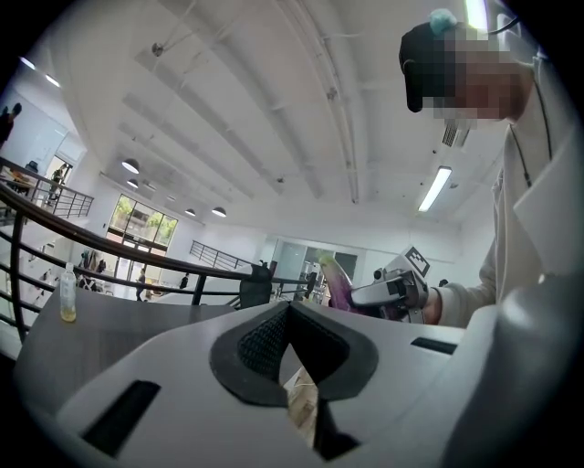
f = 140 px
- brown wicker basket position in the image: Not in frame.
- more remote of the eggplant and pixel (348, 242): pixel (348, 242)
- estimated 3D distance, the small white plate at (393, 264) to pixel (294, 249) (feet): Small white plate not found.
